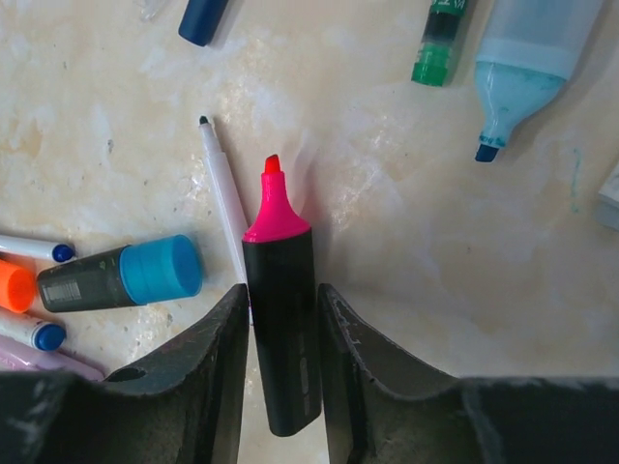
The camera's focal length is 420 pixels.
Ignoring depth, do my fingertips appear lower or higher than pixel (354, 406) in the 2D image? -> Higher
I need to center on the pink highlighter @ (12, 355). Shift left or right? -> Left
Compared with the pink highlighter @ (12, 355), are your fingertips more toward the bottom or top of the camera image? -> Top
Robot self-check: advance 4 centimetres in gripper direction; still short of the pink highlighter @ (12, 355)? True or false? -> False
